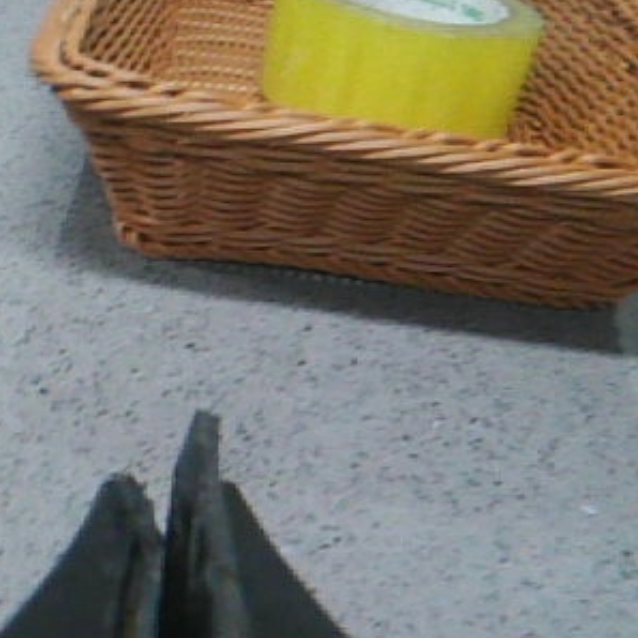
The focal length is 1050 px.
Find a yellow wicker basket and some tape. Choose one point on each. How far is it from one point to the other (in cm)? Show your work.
Yellow wicker basket: at (542, 223), depth ≈ 31.7 cm
Tape: at (375, 41), depth ≈ 40.1 cm
Offset in the image plane ≈ 8.4 cm
Depth offset = 40.1 - 31.7 = 8.4 cm
Total distance = √(offset in the image plane² + depth offset²) = √(8.4² + 8.4²) = 11.9 cm
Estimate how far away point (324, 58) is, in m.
0.41
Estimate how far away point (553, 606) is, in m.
0.24
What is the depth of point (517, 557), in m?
0.26
